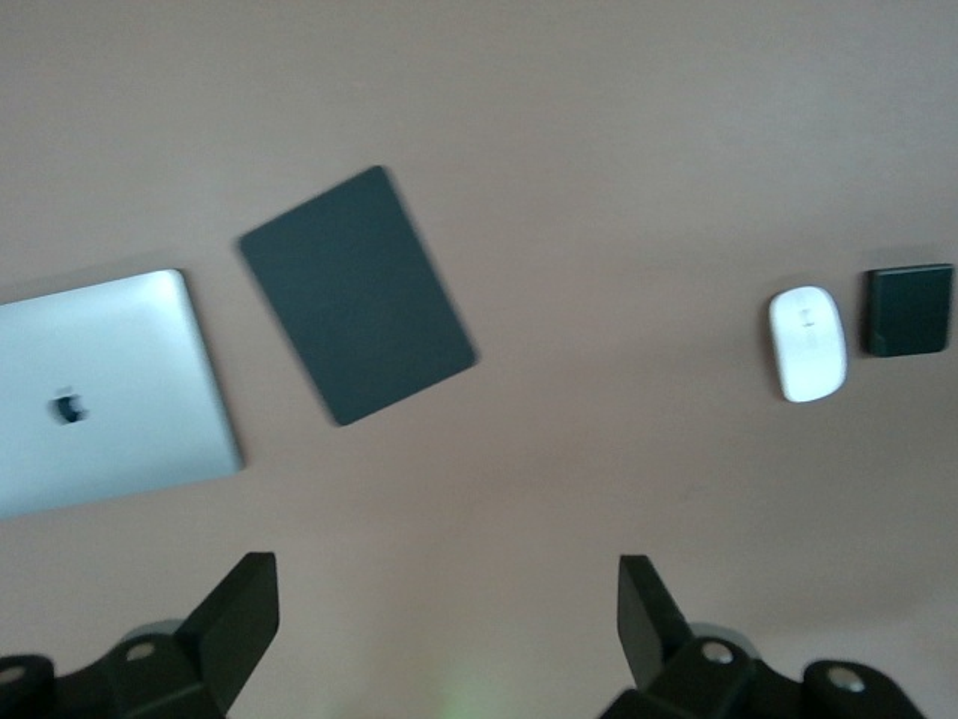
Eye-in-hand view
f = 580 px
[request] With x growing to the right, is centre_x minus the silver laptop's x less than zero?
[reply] No.
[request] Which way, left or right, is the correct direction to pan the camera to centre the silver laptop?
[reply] Left.
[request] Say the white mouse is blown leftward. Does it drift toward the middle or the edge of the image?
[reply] The middle.
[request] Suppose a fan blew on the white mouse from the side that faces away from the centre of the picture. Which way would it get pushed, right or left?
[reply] Left.
